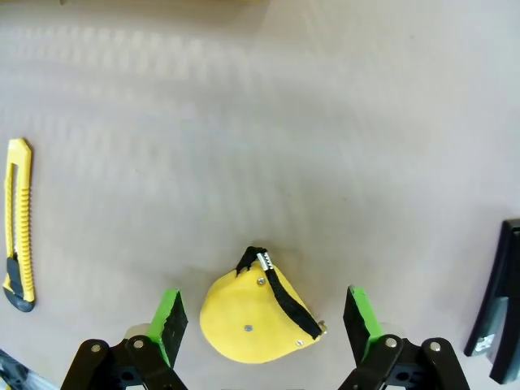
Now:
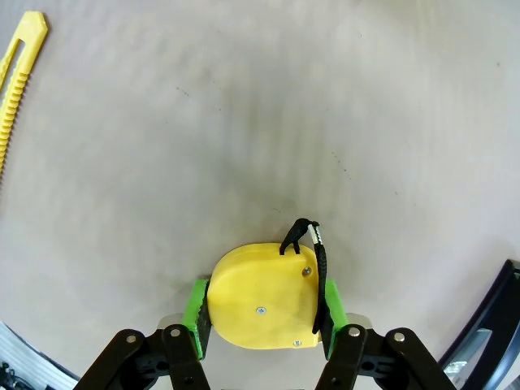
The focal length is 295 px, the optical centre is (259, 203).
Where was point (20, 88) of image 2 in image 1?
[26, 200]
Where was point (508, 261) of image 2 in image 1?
[504, 222]
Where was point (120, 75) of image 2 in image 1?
[94, 173]
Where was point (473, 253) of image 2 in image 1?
[458, 227]
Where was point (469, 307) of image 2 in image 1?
[479, 279]
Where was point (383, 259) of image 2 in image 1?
[361, 260]
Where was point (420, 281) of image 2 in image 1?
[409, 270]
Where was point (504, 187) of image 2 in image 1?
[468, 151]
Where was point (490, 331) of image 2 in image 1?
[507, 299]
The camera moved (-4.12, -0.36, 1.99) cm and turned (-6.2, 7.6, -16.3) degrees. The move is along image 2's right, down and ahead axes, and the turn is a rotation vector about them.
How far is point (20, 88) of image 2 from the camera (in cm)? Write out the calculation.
Same point in image 1: (26, 200)
Lens distortion: too large to triangulate
Estimated depth ≈ 11.1 cm
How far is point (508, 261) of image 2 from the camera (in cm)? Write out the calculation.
Same point in image 1: (504, 222)
Lens distortion: too large to triangulate
Estimated depth ≈ 15.7 cm
